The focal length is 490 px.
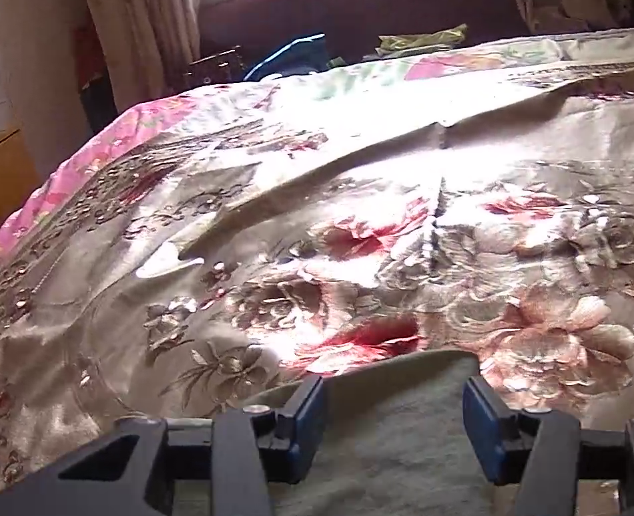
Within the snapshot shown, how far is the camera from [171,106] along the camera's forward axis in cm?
131.1

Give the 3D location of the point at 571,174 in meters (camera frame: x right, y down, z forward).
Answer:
(0.240, -0.082, 0.424)

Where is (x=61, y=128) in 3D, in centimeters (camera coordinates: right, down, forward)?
(-132.2, -64.7, 223.0)

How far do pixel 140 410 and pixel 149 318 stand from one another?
0.391 feet

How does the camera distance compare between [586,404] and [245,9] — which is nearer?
[586,404]

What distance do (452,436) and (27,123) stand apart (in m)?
2.418

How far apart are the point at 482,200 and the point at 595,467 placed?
364 mm

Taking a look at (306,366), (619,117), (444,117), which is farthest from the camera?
(444,117)

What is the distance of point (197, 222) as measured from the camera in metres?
0.577

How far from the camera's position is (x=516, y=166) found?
0.461m

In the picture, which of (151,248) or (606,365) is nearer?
(606,365)

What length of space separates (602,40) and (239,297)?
89.0 cm

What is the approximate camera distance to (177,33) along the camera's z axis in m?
2.084

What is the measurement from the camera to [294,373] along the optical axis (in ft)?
1.026

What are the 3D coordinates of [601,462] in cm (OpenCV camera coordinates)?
(5.4, 4.0, 7.8)

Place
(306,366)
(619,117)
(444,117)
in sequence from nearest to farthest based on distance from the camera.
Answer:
1. (306,366)
2. (619,117)
3. (444,117)

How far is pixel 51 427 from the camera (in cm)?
33.9

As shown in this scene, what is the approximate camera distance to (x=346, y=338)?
0.329 meters

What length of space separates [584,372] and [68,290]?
0.523 metres

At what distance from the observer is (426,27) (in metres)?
1.884

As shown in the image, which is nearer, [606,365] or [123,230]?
[606,365]

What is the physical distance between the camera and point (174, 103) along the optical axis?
132.5 centimetres

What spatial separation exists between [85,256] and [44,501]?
60.5 cm
